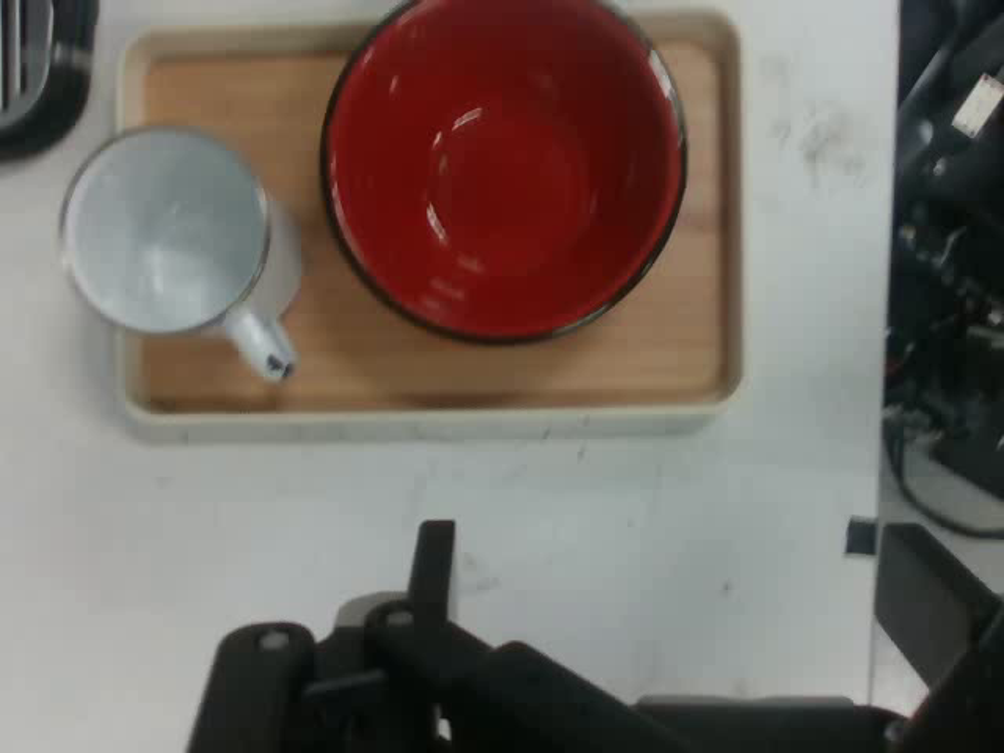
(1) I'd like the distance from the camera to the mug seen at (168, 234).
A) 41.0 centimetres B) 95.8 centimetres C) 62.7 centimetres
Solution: A
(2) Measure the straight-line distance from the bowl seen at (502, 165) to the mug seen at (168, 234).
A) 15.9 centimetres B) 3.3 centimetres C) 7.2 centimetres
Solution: A
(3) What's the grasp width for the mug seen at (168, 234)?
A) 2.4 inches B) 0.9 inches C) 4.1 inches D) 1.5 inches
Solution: C
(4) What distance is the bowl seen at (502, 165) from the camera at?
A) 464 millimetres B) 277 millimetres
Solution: A
